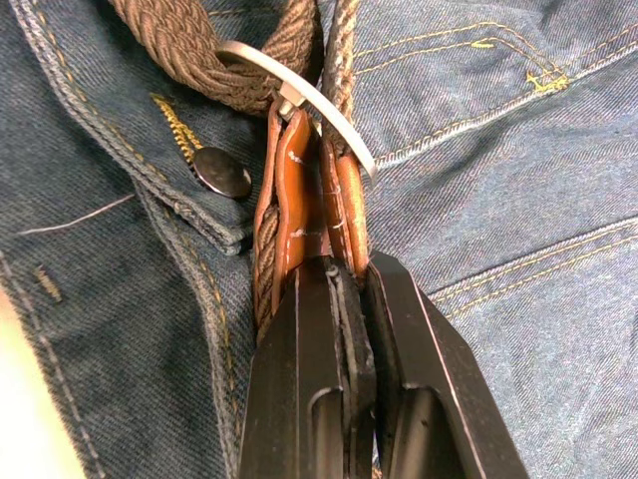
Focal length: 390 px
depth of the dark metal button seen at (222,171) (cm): 9.4
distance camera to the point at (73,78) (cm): 9.1
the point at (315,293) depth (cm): 6.9
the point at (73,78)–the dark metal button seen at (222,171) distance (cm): 4.1
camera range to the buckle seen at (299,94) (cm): 8.2
